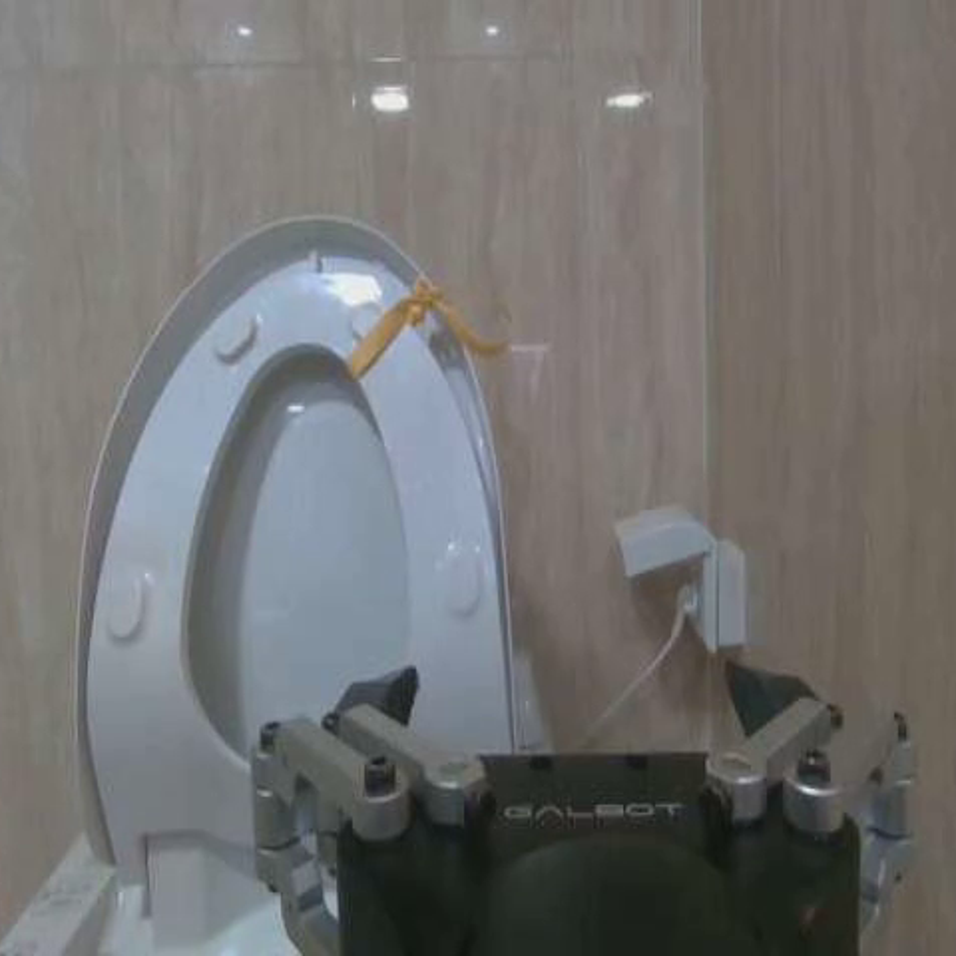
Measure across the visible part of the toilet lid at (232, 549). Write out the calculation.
Actual size ~ 36.5 cm
Endpoints: (83, 561), (498, 529)
Apparent size = sqrt((498 - 83)**2 + (561 - 529)**2) = 416 px
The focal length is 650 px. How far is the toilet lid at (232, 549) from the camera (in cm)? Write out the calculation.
Depth = focal length * actual size / apparent size = 650 * 36.5 / 416 = 57.0 cm
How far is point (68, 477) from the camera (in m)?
0.886
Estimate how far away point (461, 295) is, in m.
0.897
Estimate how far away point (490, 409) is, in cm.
91.3
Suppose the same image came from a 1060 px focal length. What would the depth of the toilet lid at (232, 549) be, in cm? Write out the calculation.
Depth = focal length * actual size / apparent size = 1060 * 36.5 / 416 = 93.0 cm
